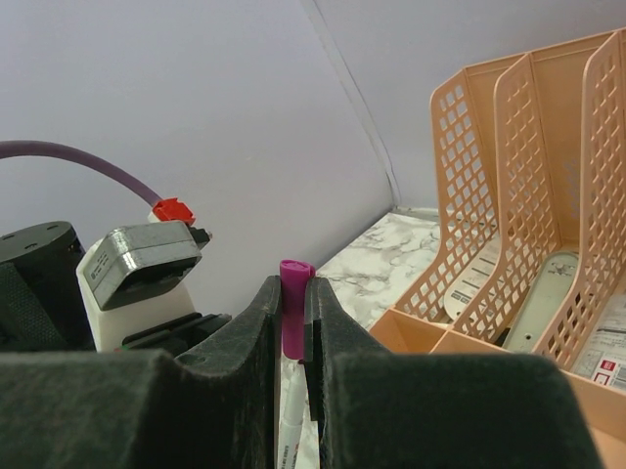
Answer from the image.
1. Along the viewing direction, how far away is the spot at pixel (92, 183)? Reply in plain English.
Its depth is about 57.6 centimetres.
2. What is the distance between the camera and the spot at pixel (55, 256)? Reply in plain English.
It's roughly 21.8 centimetres from the lens.
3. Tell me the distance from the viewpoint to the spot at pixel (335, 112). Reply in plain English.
Maybe 76.4 centimetres.
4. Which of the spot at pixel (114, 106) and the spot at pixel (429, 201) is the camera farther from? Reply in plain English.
The farther one is the spot at pixel (429, 201).
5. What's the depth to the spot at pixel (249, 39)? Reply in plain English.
That's 65.6 centimetres.
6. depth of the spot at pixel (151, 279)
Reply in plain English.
18.3 centimetres or so.
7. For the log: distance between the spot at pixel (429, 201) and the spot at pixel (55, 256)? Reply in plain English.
69.3 centimetres
